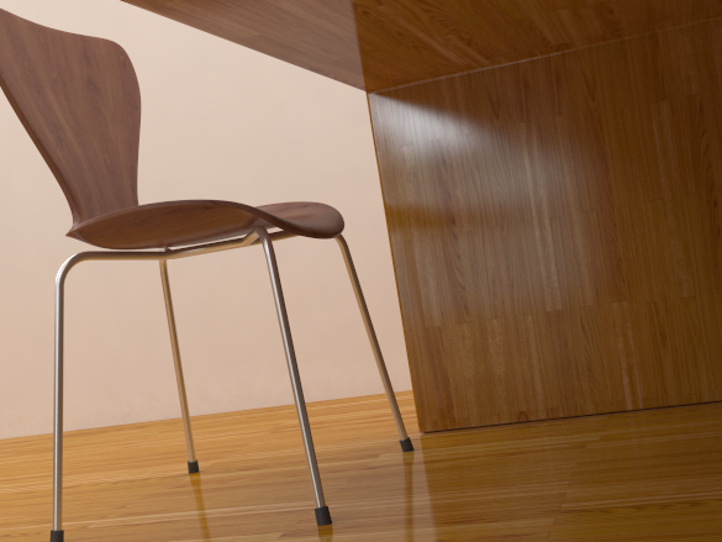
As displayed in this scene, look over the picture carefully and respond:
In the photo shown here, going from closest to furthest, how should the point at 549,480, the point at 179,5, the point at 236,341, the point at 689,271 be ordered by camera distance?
the point at 179,5
the point at 549,480
the point at 689,271
the point at 236,341

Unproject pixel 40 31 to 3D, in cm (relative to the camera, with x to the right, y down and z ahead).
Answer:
(-44, -33, 151)

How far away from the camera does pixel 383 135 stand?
1.77m

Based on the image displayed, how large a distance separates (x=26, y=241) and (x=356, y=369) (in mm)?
875

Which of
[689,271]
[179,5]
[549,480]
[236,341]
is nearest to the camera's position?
[179,5]

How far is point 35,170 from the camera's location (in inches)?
103

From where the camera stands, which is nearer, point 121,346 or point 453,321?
point 453,321

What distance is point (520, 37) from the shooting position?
1517 millimetres

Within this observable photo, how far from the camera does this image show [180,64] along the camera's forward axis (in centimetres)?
249

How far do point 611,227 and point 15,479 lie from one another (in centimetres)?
114

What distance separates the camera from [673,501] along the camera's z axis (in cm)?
112

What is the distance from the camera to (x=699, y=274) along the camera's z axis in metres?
1.64

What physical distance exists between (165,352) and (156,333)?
0.16 feet

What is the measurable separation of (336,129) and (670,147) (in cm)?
91

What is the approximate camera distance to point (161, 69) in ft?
8.20

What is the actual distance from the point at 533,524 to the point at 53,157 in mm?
774

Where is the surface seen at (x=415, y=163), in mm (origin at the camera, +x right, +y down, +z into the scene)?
(86, -170, 1754)

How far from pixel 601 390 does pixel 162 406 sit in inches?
47.5

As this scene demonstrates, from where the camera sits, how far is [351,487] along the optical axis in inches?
56.6

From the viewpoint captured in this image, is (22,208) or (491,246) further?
(22,208)

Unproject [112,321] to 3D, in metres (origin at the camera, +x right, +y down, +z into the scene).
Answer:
(-0.59, 0.12, 2.57)

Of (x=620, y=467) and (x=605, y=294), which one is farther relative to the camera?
(x=605, y=294)

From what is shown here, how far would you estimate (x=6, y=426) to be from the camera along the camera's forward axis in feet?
8.76
